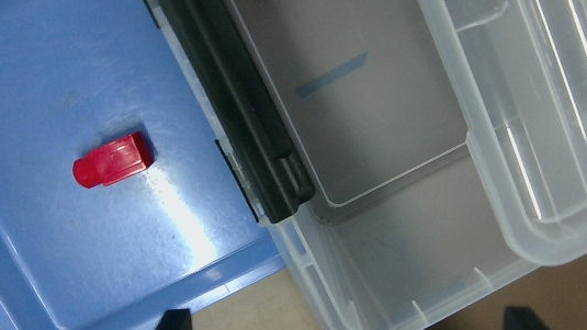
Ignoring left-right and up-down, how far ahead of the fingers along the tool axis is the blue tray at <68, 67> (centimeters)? 26.7 cm from the fingertips.
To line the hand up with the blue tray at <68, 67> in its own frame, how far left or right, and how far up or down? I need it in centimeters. Move the gripper 21.2 cm to the left and 8.2 cm up.
